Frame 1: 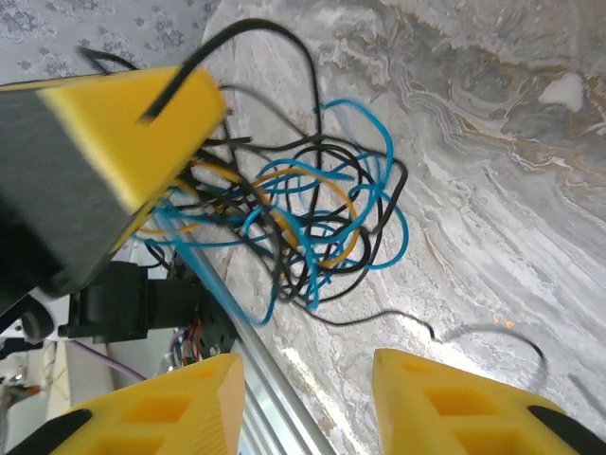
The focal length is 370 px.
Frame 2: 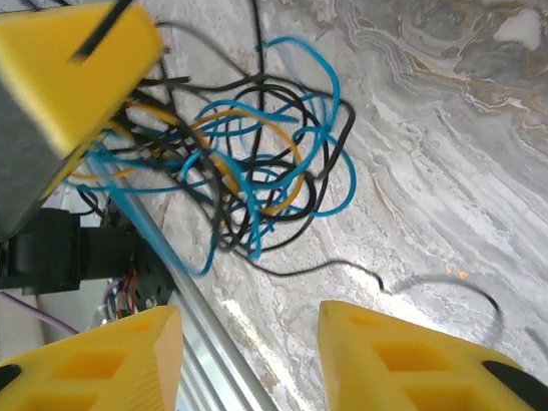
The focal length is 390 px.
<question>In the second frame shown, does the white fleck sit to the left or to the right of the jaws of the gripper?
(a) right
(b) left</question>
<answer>a</answer>
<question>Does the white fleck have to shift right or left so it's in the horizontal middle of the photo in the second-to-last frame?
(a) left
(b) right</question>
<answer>a</answer>
